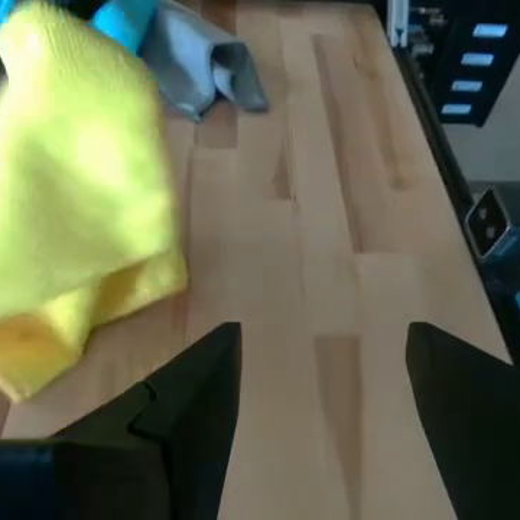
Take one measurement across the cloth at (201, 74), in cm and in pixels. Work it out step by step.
Actual span ≈ 9.3 cm
Opposite edges: (180, 110), (227, 33)
Apparent span = √((227 - 180)² + (110 - 33)²) = 90 px
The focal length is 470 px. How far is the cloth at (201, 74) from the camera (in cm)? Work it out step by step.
Distance = focal length × actual span / apparent span = 470 × 9.3 / 90 = 48.6 cm
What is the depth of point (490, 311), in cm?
33.9
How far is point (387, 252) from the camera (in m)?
0.36
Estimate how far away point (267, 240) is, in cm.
36.2
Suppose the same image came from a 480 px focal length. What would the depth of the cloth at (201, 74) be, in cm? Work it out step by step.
Distance = focal length × actual span / apparent span = 480 × 9.3 / 90 = 49.6 cm
